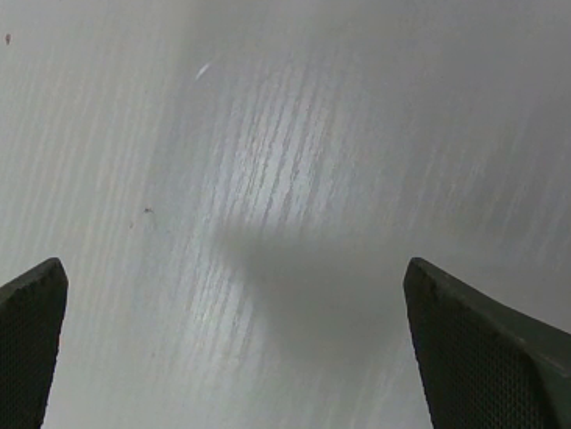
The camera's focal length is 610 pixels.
which farther the spot at <139, 69> vs the spot at <451, 328>:
the spot at <139, 69>
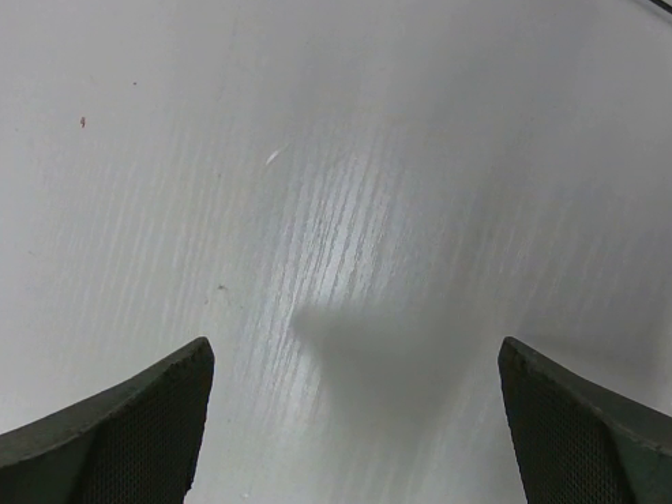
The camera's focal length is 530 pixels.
which farther the spot at <509, 172> vs the spot at <214, 289>:
the spot at <214, 289>
